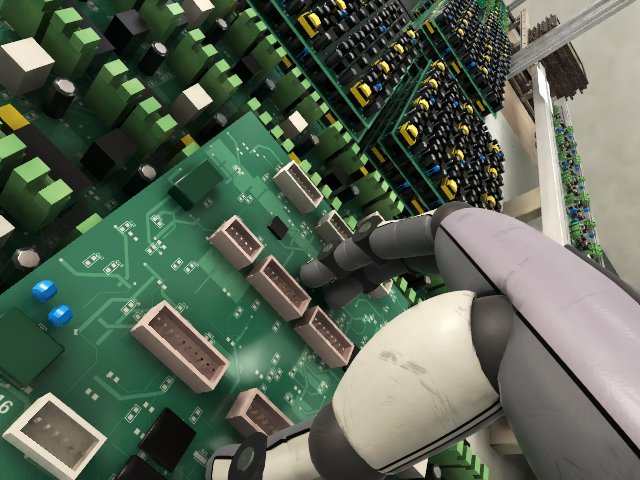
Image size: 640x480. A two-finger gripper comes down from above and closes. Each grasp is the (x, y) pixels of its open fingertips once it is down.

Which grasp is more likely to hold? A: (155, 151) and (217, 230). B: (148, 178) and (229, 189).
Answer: B

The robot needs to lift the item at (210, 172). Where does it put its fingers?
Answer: [[114, 193], [251, 183]]

